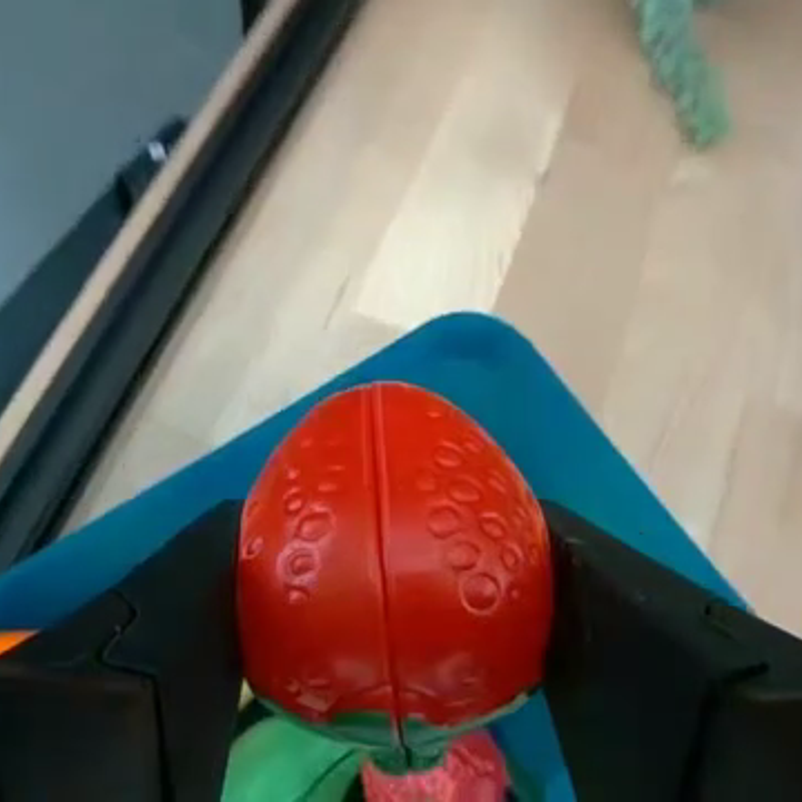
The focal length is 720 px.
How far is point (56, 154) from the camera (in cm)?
128.0
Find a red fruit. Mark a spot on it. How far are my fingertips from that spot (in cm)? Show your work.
Where the fingertips would meet: pixel (392, 534), depth ≈ 11.0 cm
Red fruit: pixel (395, 553), depth ≈ 7.6 cm
Ahead = object depth - fingertip depth = 7.6 - 11.0 = -3.4 cm
Right of the fingertips ≈ -0.3 cm
Down from the fingertips ≈ -0.4 cm
Straight-line distance = √(ahead² + right² + down²) = √((-3.4)² + (-0.3)² + (-0.4)²) = 3.4 cm
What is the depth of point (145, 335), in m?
0.233
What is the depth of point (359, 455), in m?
0.085
